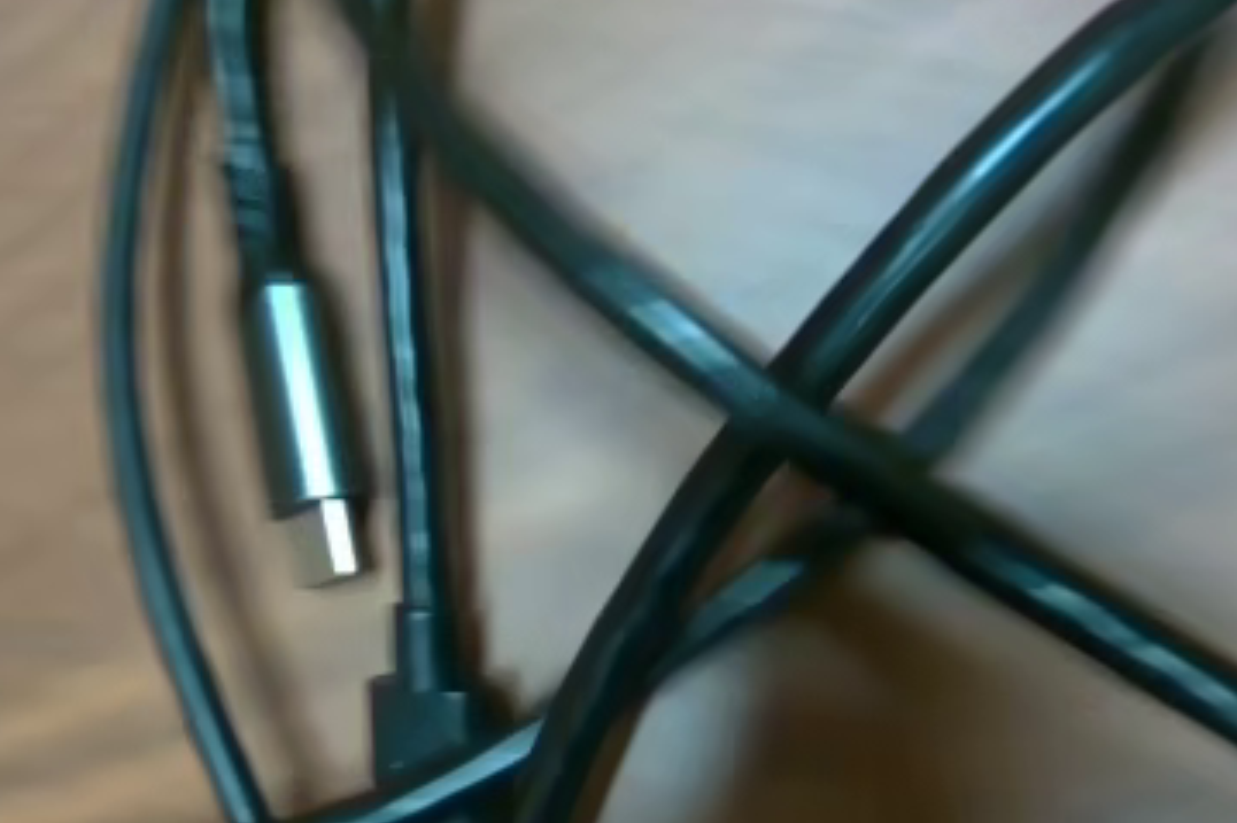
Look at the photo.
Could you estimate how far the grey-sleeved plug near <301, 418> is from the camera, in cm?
about 10.7 centimeters
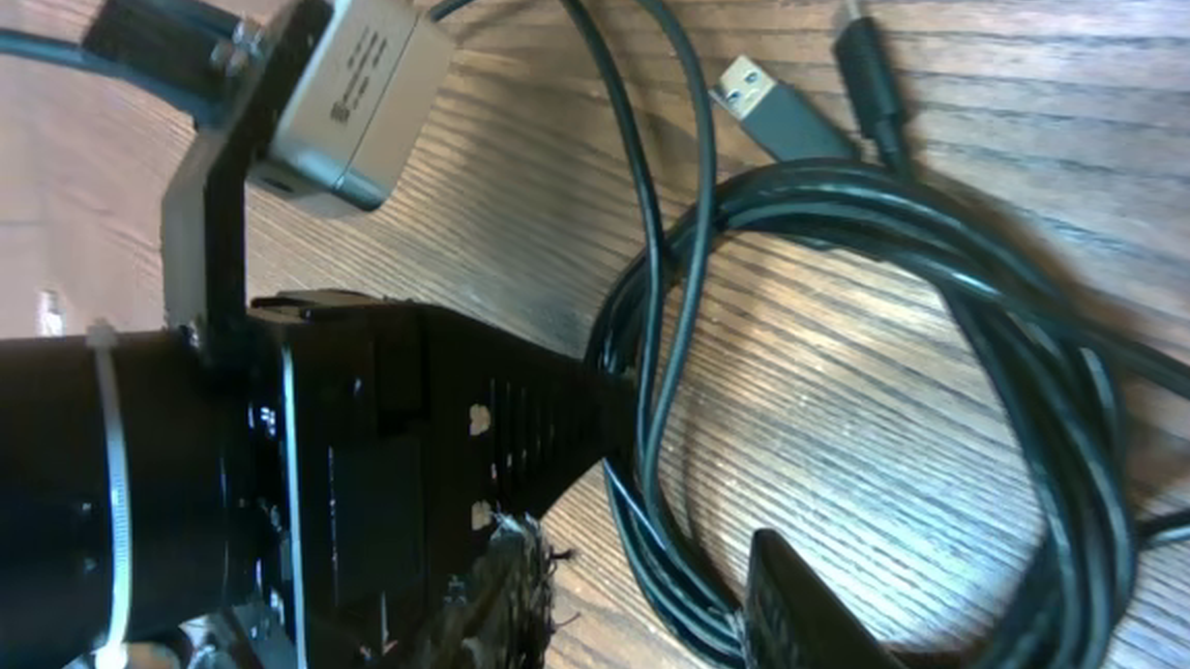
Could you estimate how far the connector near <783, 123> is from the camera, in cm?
about 15.6 centimeters
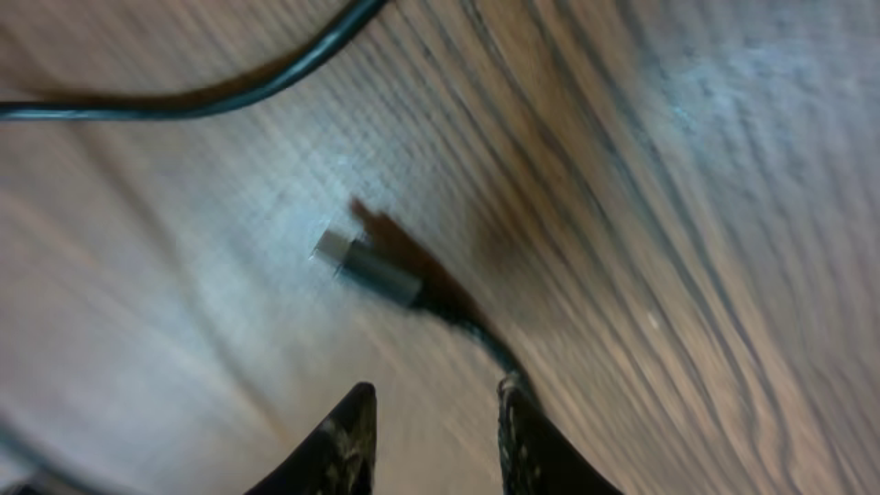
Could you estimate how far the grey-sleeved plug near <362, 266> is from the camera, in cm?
about 12.0 centimeters
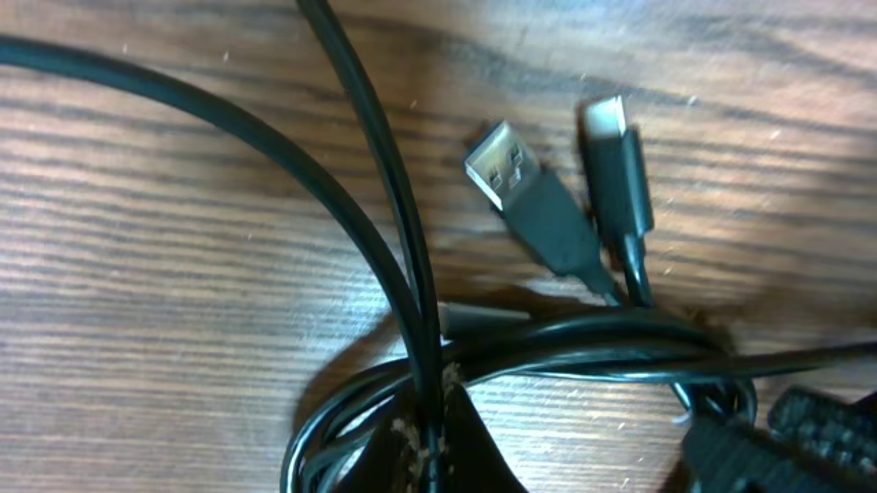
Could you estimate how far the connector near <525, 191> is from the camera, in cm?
about 9.4 centimeters
